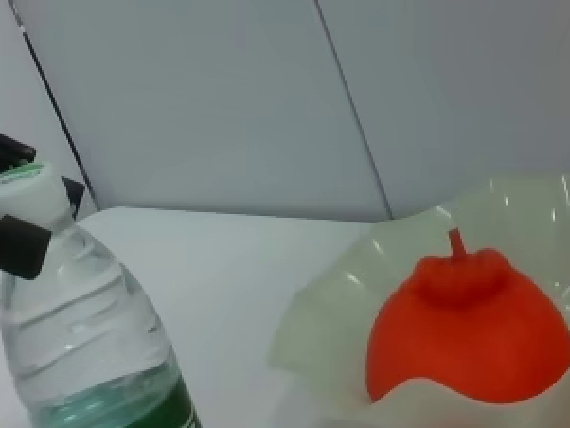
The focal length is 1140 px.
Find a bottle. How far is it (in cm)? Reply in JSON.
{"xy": [112, 413], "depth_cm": 42.3}
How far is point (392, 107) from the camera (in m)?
0.74
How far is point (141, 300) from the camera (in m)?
0.44
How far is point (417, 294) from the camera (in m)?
0.49
